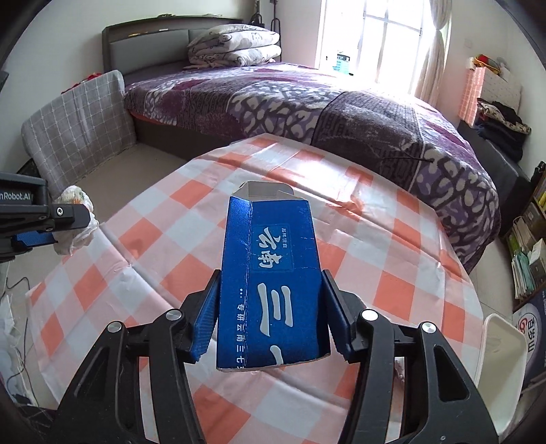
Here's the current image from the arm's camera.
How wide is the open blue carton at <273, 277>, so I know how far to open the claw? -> My estimate is 5.3cm.
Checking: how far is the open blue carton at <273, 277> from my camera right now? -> Roughly 10.6cm from the viewpoint.
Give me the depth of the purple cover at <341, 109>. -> That's 44.6cm.
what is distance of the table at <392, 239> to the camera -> I'd say 27.5cm.
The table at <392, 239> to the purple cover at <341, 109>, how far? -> 34.8cm
